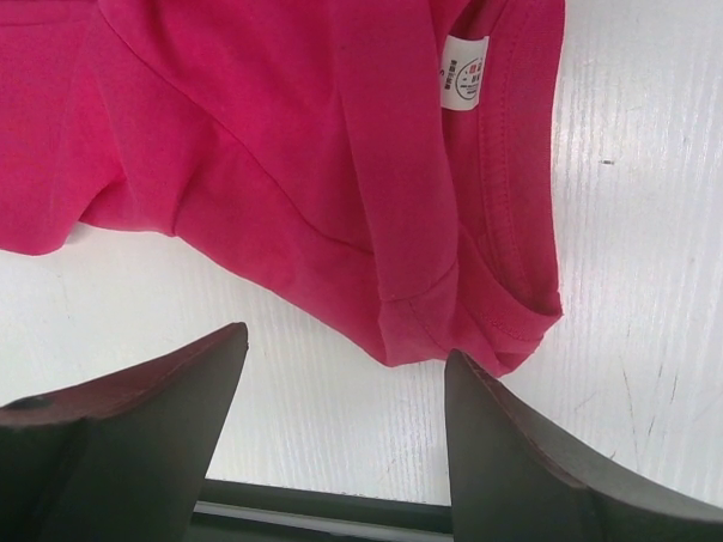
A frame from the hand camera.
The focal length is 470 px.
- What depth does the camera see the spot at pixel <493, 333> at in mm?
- 198 mm, roughly.
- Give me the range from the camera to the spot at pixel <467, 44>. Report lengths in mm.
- Close to 168 mm.
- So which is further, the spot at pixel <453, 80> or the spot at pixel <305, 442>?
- The spot at pixel <305, 442> is the farther one.
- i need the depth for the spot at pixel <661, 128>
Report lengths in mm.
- I'd say 179 mm.
